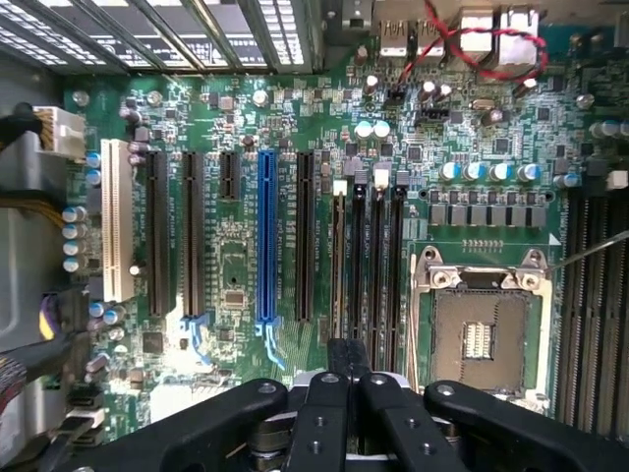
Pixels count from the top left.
Input: What's the distance to the spot at (x=579, y=47) from the camera position?
Output: Approx. 19.7 centimeters.
Input: How far is the spot at (x=419, y=452) from me, looking through this camera?
Output: Approx. 7.4 centimeters.
Input: how far away is the spot at (x=19, y=89) from the camera in this shot
Output: Approx. 19.1 centimeters.
Input: Distance of the spot at (x=601, y=446) from the lens?
Output: Approx. 7.8 centimeters.
